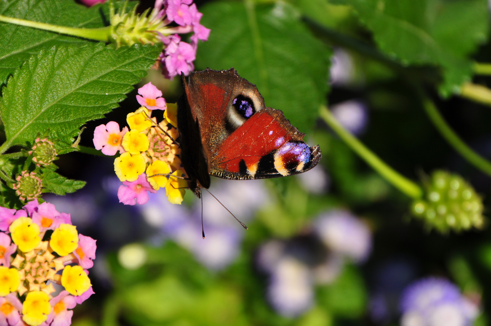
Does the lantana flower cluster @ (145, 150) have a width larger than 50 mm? no
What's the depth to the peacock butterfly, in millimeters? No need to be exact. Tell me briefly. It's 144 mm away.
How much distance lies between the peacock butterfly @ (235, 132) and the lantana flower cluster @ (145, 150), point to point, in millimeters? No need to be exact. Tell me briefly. Looks like 23 mm.
